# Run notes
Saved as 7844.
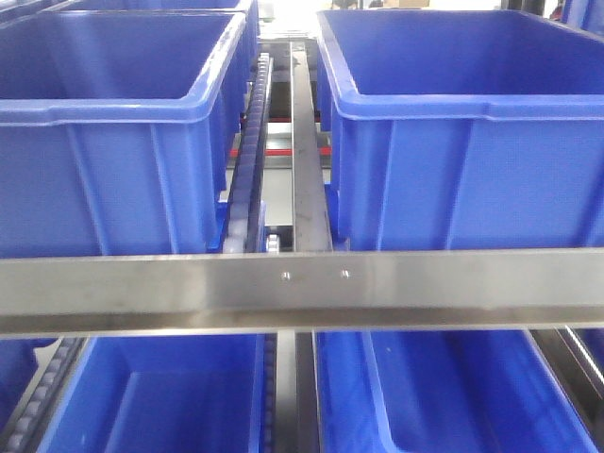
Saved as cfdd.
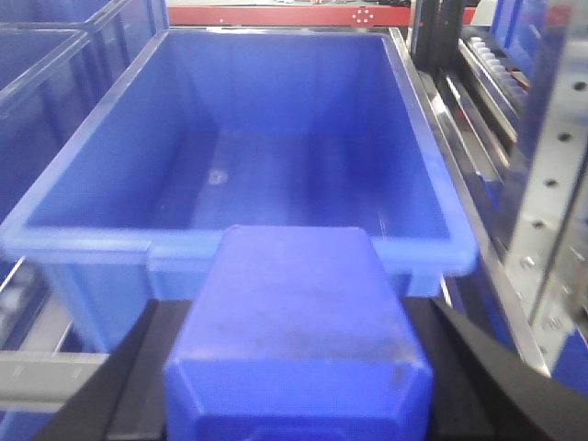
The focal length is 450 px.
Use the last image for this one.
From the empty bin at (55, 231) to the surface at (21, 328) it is 8.2 in.
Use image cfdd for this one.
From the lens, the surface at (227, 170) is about 26.7 in away.
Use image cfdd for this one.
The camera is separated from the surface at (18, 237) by 13.2 in.
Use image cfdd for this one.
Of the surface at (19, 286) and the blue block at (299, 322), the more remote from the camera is the surface at (19, 286).
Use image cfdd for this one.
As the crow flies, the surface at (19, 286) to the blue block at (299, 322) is 22.0 in.
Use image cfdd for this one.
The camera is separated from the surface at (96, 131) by 17.5 in.
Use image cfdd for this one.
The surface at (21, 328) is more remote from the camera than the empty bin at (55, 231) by 5.5 in.
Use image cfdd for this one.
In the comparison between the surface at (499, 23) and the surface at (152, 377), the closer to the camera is the surface at (152, 377).
